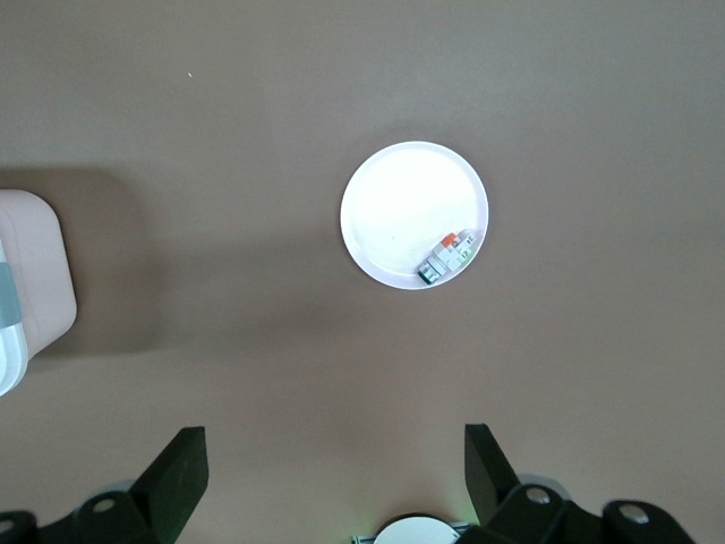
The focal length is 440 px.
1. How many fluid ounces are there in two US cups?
Two US cups hold 16 US fluid ounces.
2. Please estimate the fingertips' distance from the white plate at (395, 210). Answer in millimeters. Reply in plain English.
Estimated at 423 millimetres.
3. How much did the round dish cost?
Can't tell from a photo
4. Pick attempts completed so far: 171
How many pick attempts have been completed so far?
171 pick attempts
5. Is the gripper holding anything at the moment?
No, its fingers are open with nothing between them.
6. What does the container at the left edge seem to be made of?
Plastic, by the look of it
